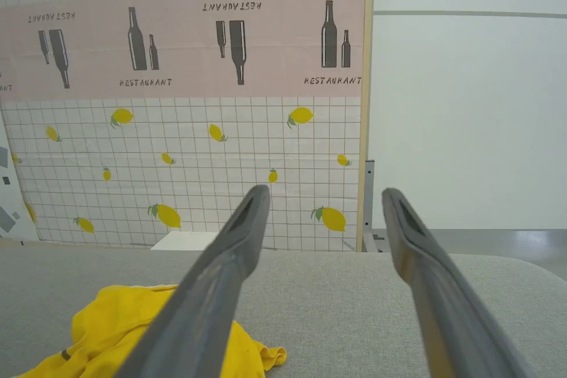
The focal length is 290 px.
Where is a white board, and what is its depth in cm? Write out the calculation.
Position in the image: (522, 102)
Endpoints: (525, 228), (528, 18)
Span in pixels = √((528 - 525)² + (228 - 18)²) = 210 px
True span ≈ 76.5 cm
Depth = focal length × true span / span in pixels = 290 × 76.5 / 210 = 105.6 cm
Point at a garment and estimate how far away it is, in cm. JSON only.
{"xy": [111, 322], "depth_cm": 22.1}
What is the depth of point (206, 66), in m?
0.853
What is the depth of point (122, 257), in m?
0.462
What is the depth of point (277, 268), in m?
0.430
